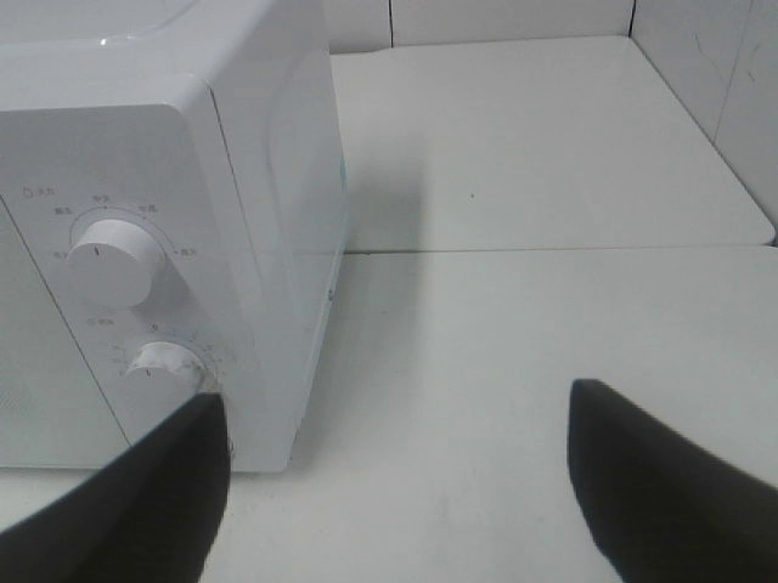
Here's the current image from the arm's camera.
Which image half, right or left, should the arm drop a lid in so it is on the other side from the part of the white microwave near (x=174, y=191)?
right
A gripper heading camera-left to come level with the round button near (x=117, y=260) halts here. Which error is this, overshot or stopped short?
stopped short
